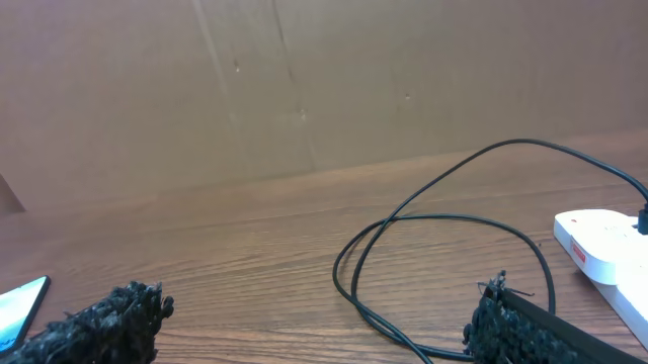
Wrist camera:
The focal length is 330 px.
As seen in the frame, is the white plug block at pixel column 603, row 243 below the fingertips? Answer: no
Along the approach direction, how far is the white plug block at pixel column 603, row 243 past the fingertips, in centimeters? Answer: 14.8
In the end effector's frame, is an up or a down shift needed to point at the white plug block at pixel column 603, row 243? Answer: down
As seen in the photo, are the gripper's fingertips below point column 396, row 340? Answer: no
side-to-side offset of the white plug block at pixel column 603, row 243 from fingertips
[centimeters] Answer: right: 22.8
